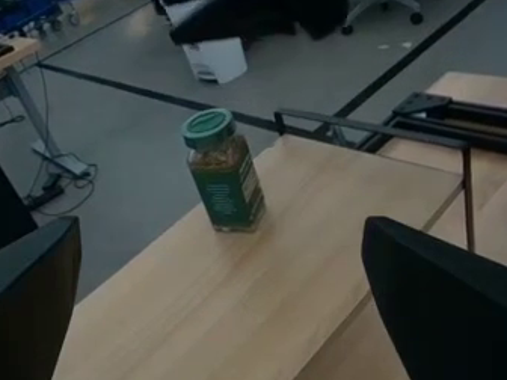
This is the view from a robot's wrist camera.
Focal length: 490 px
Is the green-lidded jar @ (x=219, y=156) positioned less than 20 centimetres from the arm's fingertips?
no
